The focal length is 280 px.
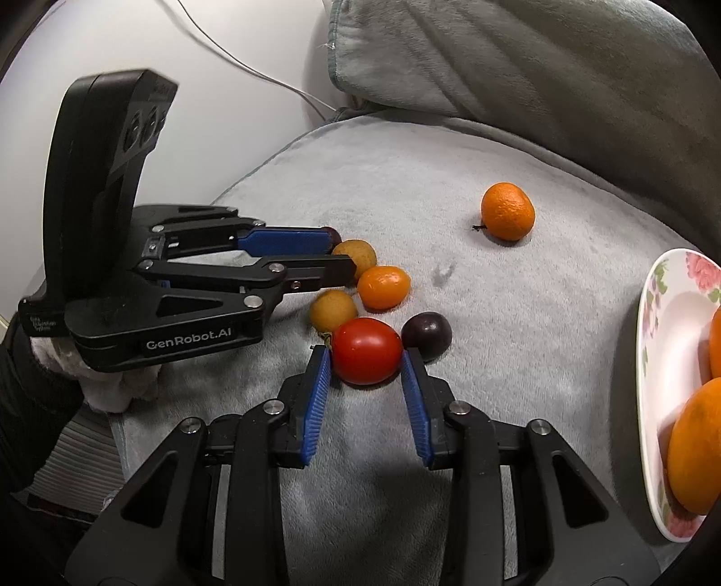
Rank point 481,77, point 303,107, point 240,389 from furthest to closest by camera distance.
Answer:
point 303,107 > point 481,77 > point 240,389

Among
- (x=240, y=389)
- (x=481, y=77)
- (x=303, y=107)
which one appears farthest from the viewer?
(x=303, y=107)

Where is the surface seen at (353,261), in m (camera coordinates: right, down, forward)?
(-0.005, -0.013, 0.162)

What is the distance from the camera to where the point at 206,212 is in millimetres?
151

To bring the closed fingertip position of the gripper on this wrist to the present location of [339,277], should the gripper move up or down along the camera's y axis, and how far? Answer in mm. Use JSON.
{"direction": "up", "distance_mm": 40}

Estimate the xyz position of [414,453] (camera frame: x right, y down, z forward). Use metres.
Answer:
(0.022, 0.073, 0.102)

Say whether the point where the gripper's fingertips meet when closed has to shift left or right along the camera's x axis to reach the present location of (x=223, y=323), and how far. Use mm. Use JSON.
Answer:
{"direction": "left", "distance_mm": 51}

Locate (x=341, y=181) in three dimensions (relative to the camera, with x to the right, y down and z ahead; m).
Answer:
(-0.019, -0.095, 0.244)

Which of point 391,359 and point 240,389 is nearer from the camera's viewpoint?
point 391,359

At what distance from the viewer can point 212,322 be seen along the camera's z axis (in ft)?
0.283

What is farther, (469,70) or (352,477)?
(469,70)

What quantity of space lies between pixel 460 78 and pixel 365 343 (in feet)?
0.919

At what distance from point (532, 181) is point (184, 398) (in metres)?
0.306

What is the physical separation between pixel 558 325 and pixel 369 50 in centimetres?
34.6

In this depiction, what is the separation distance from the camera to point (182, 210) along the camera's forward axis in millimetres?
148

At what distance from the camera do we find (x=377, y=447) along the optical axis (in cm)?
10.7

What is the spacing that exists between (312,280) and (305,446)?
0.084m

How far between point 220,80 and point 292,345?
0.315 m

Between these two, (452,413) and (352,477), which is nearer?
(452,413)

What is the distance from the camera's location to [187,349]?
0.084 metres

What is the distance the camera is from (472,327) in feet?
0.440

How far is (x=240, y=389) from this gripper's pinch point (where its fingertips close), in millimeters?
75

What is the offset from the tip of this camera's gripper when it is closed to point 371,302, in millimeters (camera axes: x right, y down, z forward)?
(4, -27, 19)

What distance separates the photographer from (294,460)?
63mm

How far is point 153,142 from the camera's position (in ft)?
0.327

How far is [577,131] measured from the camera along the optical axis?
0.161 metres

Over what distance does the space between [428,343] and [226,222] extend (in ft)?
0.427
